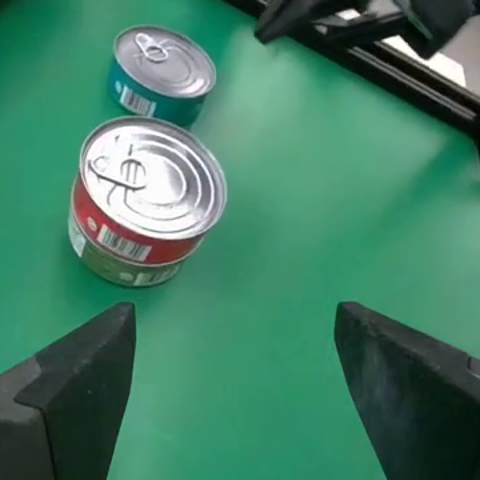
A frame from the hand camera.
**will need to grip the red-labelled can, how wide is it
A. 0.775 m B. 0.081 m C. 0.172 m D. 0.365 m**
B

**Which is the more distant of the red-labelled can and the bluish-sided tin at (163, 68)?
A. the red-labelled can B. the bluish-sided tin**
B

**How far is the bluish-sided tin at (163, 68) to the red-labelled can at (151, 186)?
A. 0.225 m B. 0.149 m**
B

